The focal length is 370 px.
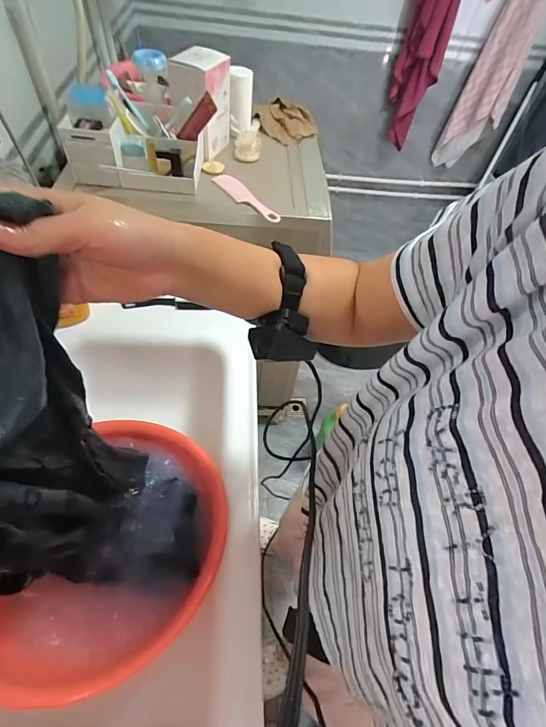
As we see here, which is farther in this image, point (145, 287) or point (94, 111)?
point (94, 111)

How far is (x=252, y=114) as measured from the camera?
0.96 metres

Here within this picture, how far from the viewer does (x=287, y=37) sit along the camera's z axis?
4.657 feet

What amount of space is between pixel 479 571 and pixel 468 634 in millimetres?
28

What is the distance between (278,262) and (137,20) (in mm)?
1694

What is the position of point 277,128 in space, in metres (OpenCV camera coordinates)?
(0.011, -0.624, 0.978)

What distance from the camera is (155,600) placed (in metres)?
0.51

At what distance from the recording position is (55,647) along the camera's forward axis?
1.515 ft

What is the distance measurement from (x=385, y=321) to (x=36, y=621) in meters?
0.58

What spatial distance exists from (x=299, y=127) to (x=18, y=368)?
1.01 meters

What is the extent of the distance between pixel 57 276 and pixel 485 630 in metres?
0.31

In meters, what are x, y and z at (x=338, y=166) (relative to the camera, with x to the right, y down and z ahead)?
(0.352, -1.059, 1.977)

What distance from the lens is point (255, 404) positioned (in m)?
0.58

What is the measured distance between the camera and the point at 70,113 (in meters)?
0.73

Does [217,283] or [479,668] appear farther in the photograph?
[217,283]

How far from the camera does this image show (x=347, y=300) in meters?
0.36

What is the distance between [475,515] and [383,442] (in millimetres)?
71

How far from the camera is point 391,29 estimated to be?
148.4 cm

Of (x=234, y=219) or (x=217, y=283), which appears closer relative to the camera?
(x=217, y=283)

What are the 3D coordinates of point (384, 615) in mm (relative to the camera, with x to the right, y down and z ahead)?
(65, 148, 216)

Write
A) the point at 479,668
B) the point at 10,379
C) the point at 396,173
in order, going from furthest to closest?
the point at 396,173 > the point at 10,379 > the point at 479,668

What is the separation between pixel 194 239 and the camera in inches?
10.78

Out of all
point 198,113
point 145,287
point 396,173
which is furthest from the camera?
point 396,173
